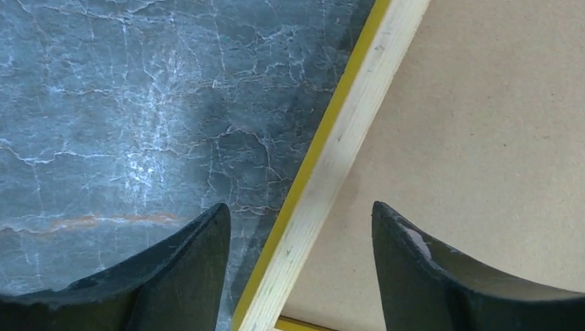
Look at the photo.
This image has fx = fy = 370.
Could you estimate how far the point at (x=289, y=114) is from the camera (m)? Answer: roughly 0.164 m
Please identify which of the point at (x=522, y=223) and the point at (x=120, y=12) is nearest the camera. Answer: the point at (x=120, y=12)
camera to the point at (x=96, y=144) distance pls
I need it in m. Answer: roughly 0.157 m
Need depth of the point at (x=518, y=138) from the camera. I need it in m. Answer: roughly 0.173 m
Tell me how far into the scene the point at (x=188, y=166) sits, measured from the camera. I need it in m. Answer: roughly 0.164 m
